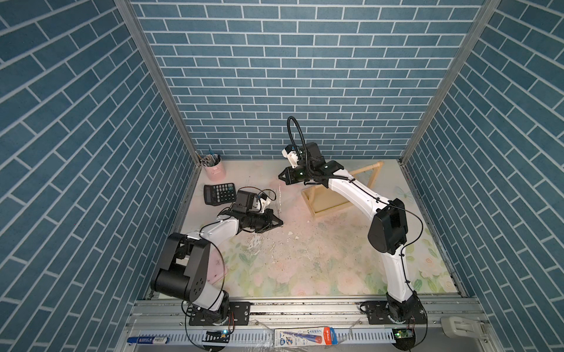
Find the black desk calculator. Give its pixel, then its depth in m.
(215, 194), 1.051 m
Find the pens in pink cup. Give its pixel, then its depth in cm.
(212, 159), 108.8 cm
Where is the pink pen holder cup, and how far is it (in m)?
(216, 172), 1.071 m
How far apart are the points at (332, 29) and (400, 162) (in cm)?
81.9
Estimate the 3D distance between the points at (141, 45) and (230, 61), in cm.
31.3
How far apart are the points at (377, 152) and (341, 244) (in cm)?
59.9
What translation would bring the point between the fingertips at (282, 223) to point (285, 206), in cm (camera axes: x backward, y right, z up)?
-16.6, 0.6, 4.7
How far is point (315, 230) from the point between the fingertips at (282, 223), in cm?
17.5
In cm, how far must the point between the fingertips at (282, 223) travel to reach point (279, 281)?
21.8
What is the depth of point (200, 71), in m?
0.888
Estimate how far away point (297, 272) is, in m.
0.849
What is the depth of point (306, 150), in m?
0.703
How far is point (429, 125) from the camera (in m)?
1.053
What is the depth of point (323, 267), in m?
0.861
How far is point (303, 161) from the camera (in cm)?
73.7
